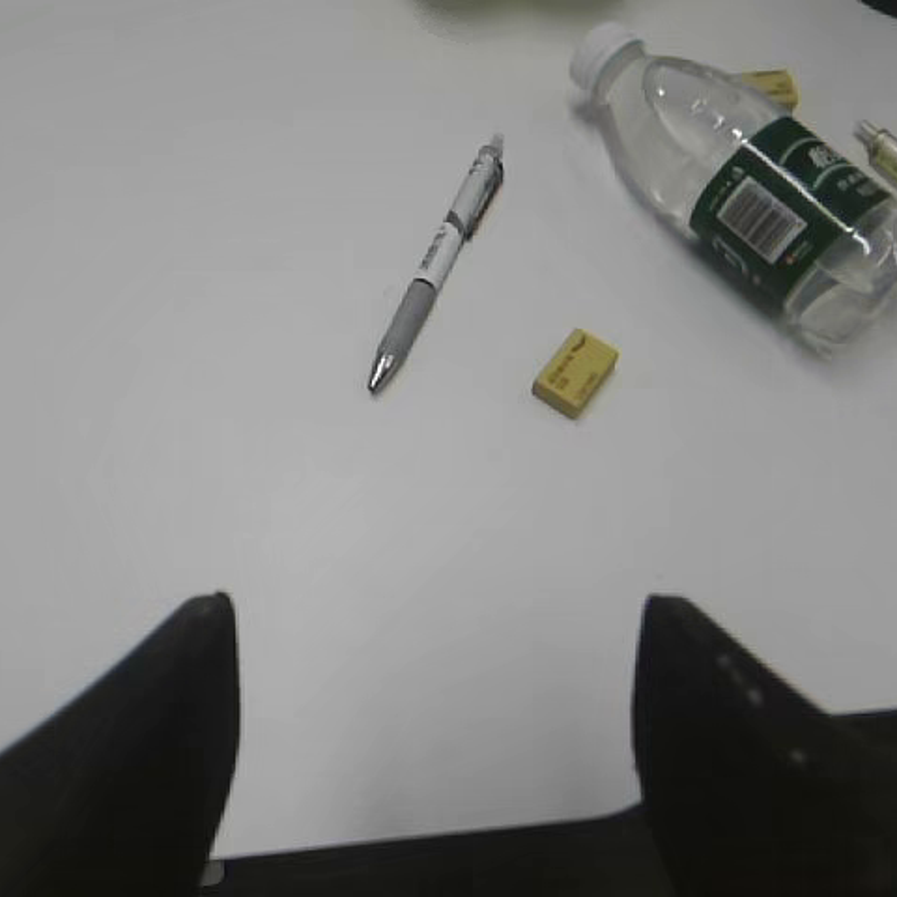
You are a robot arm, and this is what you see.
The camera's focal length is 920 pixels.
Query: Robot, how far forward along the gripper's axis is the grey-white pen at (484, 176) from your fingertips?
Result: In the pointing direction, the distance still to close between the jaws and the grey-white pen at (484, 176) is 32.6 centimetres.
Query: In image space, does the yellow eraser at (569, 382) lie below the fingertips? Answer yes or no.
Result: No.
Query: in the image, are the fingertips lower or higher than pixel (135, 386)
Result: The fingertips are lower in the image.
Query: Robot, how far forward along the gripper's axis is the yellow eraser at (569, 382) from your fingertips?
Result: In the pointing direction, the distance still to close between the jaws and the yellow eraser at (569, 382) is 24.7 centimetres.
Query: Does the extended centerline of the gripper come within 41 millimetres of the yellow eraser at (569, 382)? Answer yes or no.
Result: no
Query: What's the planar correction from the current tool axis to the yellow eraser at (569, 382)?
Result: In the end effector's frame, pointing the fingers straight at the yellow eraser at (569, 382) calls for a shift of 5.8 centimetres right and 4.8 centimetres down.
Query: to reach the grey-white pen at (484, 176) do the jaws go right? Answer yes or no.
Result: yes
